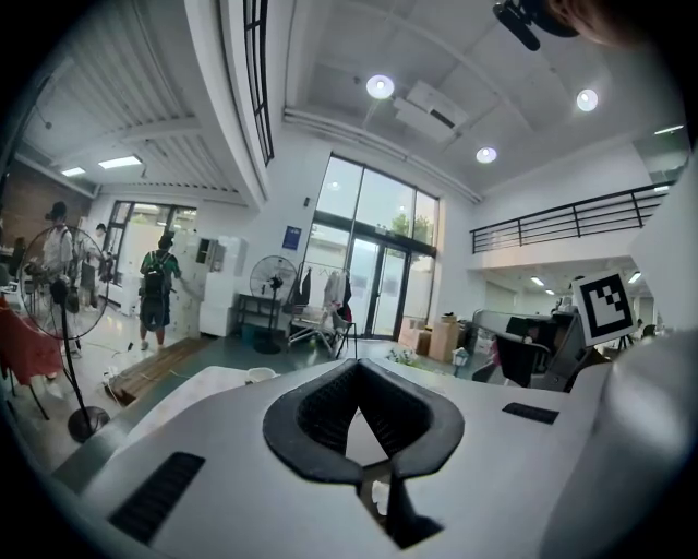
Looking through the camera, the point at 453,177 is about 422 cm away.
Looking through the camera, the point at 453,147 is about 392 cm away.
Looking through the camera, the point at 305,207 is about 339 cm away.
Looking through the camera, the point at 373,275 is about 419 cm away.
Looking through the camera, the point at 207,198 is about 262 cm away.
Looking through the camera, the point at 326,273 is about 362 cm away.
